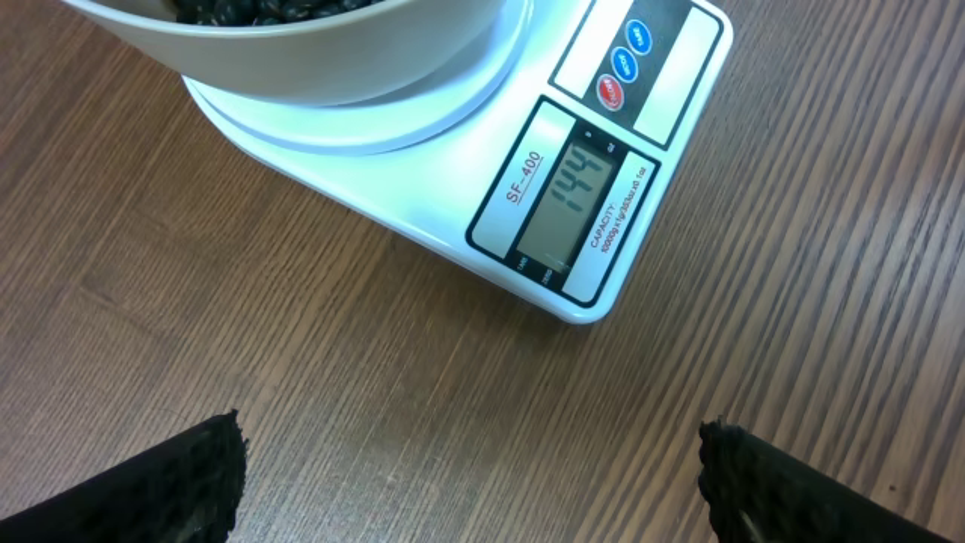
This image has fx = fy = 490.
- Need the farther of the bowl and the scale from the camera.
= scale
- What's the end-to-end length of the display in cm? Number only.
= 5.0
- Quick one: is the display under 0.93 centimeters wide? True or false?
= false
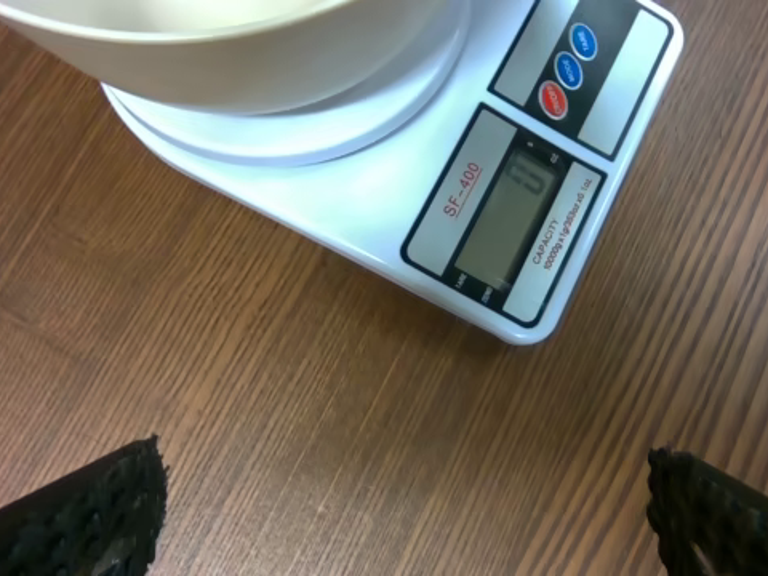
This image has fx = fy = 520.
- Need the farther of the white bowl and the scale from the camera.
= scale
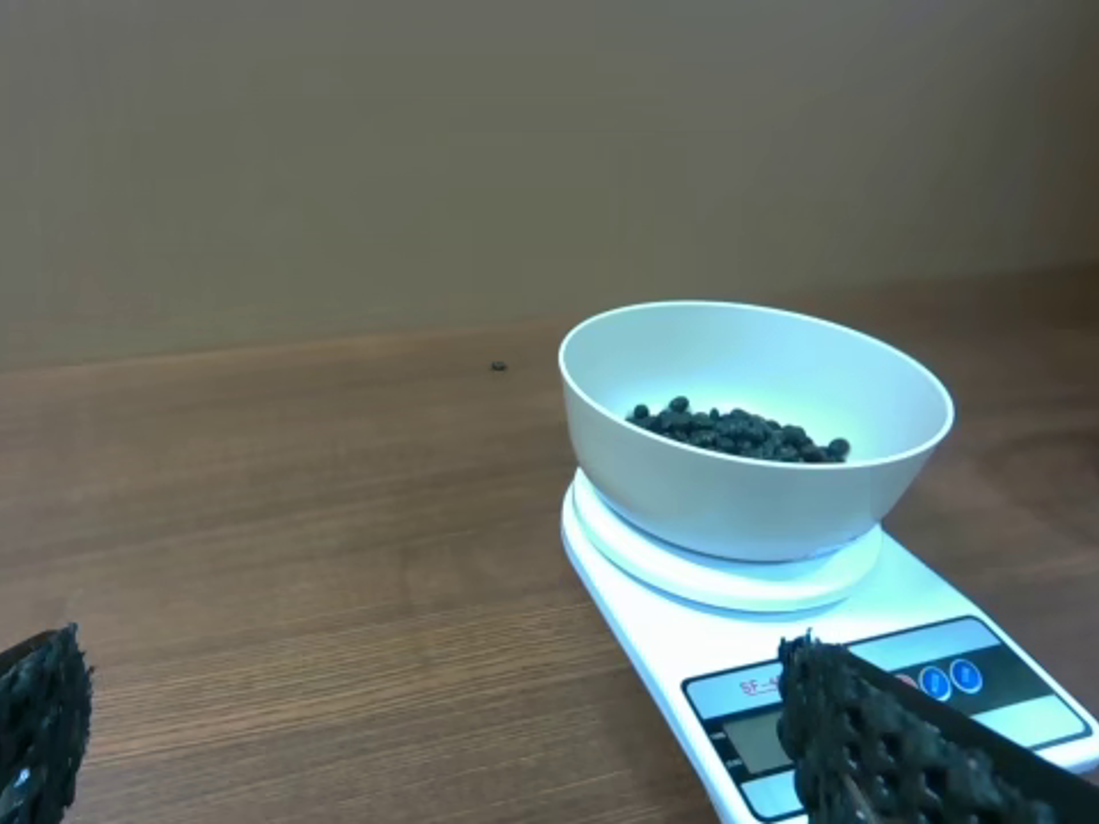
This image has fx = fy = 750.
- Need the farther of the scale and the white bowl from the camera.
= white bowl
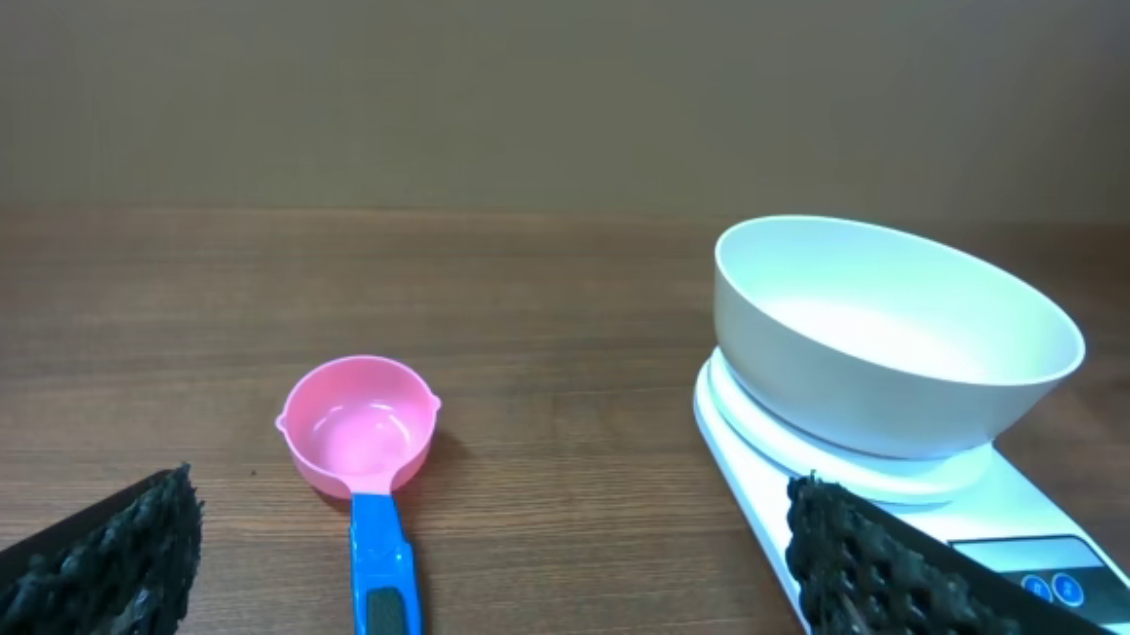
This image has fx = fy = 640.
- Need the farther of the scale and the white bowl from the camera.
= white bowl
